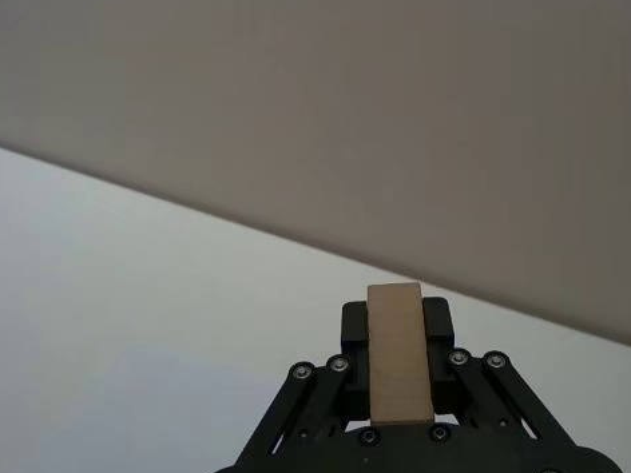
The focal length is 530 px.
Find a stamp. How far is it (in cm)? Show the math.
Pixel: (399, 369)
Edges: (369, 355), (427, 352)
Size in pixels = sqrt((427 - 369)**2 + (355 - 352)**2) = 58 px
Real size ~ 1.6 cm
Depth = focal length * real size / size in pixels = 530 * 1.6 / 58 = 14.6 cm
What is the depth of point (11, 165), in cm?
47.6
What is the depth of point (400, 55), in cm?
38.6
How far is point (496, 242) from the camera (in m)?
0.414
